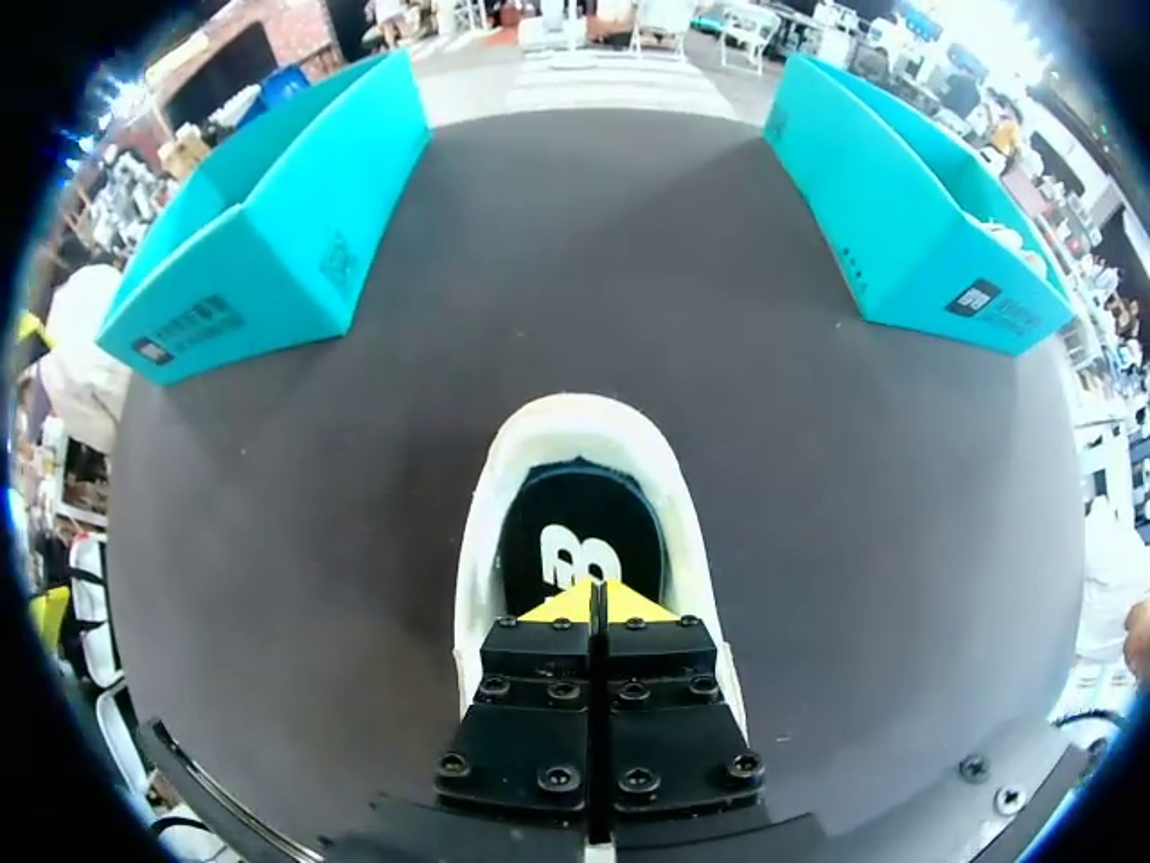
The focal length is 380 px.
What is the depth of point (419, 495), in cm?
20.3
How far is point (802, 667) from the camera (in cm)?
18.1
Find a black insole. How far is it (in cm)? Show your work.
Location: (572, 504)
Opposite edges: (499, 542), (659, 527)
Size in the image = √((659 − 499)² + (542 − 527)²) = 161 px
True size ≈ 5.2 cm
Depth = focal length × true size / size in the image = 380 × 5.2 / 161 = 12.3 cm
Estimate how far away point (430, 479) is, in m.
0.206
